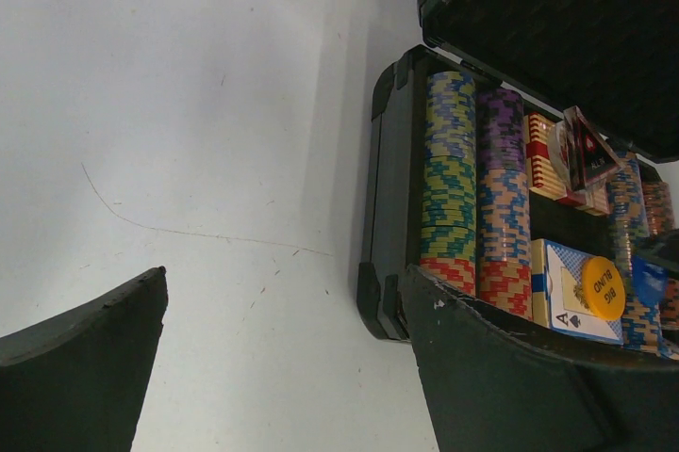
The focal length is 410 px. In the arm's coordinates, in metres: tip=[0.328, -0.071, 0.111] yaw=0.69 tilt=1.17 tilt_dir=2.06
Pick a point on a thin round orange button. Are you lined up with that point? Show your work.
Thin round orange button: at (602, 282)
Where the gripper would land if lowered vertically: (210, 299)
Offset right in the image ≈ 0.284 m
Offset up in the image ≈ 0.017 m
Image right, in the arm's axes = (cos(yaw), sin(yaw)) = (cos(0.69), sin(0.69)) = (0.771, 0.637)
Image up, in the arm's axes = (-sin(yaw), cos(yaw)) = (-0.637, 0.771)
Move = offset right · image right + offset up · image up = 0.284 · (0.771, 0.637) + 0.017 · (-0.637, 0.771) = (0.208, 0.194) m
Target = tip + move = (0.328, -0.071) + (0.208, 0.194) = (0.536, 0.123) m
Length of the move = √(0.208² + 0.194²) = 0.284 m
Lined up (within 0.02 m)? 0.284 ≥ 0.02, so no
